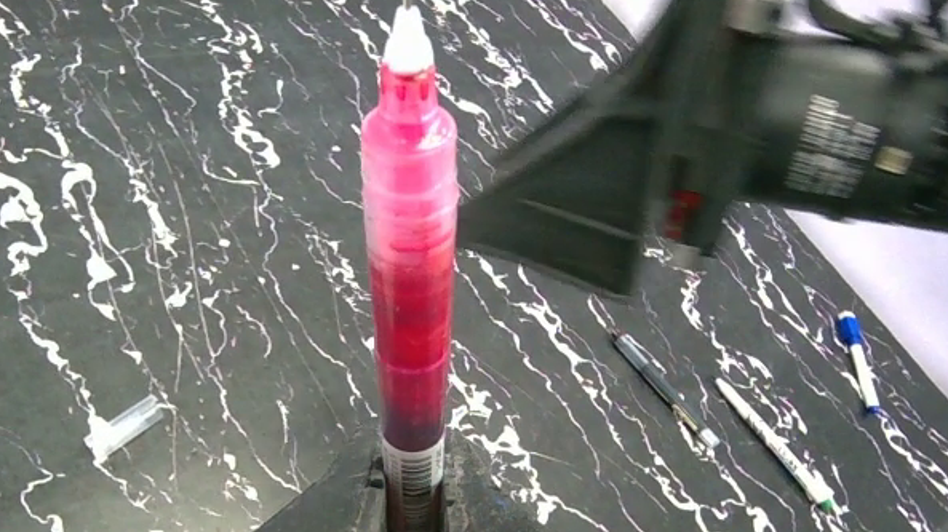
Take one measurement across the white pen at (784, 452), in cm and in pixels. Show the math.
True size ~ 13.5 cm
Edge pixels: (722, 379), (835, 512)
Apparent size = sqrt((835 - 722)**2 + (512 - 379)**2) = 175 px
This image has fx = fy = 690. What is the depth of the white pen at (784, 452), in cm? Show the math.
Depth = focal length * true size / apparent size = 690 * 13.5 / 175 = 53.2 cm
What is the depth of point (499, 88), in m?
0.667
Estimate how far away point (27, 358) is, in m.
0.373
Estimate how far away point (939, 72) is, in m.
0.207
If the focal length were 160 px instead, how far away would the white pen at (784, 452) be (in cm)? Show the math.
Depth = focal length * true size / apparent size = 160 * 13.5 / 175 = 12.3 cm
